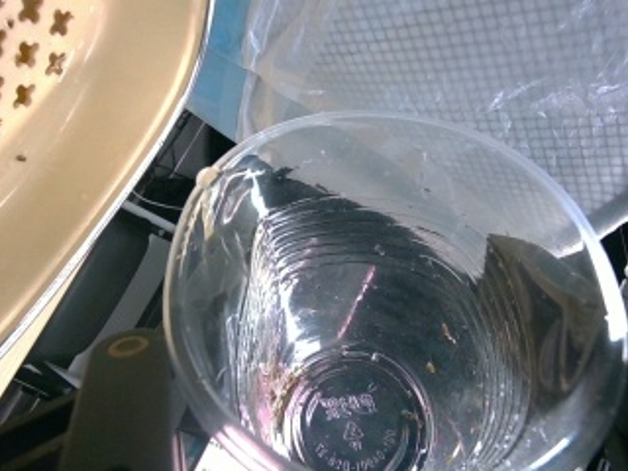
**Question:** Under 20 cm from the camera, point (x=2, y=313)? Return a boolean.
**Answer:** true

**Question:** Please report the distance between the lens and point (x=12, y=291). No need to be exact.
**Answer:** 11 cm

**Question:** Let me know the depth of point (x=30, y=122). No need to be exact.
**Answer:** 12 cm

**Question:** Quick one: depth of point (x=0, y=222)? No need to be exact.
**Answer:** 12 cm

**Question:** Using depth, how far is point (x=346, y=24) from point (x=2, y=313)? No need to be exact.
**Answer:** 12 cm

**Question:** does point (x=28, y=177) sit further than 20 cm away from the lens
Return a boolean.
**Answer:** false

